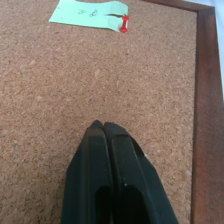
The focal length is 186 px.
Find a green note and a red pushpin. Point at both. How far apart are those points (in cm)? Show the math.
Green note: pixel (88, 13), depth ~ 18.8 cm
Red pushpin: pixel (124, 24), depth ~ 17.7 cm
Gap in the image plane ~ 3.9 cm
Depth gap = 18.8 - 17.7 = 1.1 cm
Straight-line distance = sqrt(gap in the image plane**2 + depth gap**2) = sqrt(3.9**2 + 1.1**2) = 4.1 cm
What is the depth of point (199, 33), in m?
0.176
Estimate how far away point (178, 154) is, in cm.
10.1
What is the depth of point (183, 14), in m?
0.200
